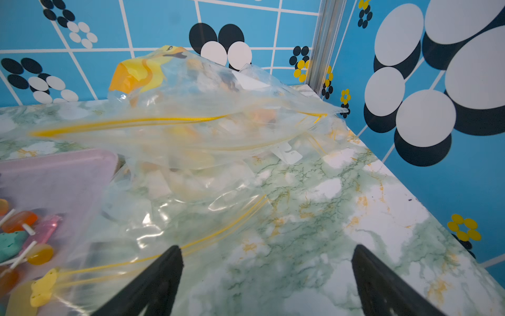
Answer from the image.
what's the forward distance to the lilac tray at 56,183 from the fingertips along the gripper's pointing direction
Options: 46 millimeters | 153 millimeters | 69 millimeters | 102 millimeters
102 millimeters
what's the forward distance to the ziploc bag at 158,211 from the fingertips along the gripper's pointing direction
Options: 8 millimeters | 38 millimeters | 82 millimeters | 18 millimeters
82 millimeters
How far is the ziploc bag at 158,211 laterally from where the fingertips are?
Options: 114 millimeters left | 114 millimeters right
114 millimeters left
For the next grasp on the lilac tray at 56,183, shift left or shift right?
Options: left | right
left
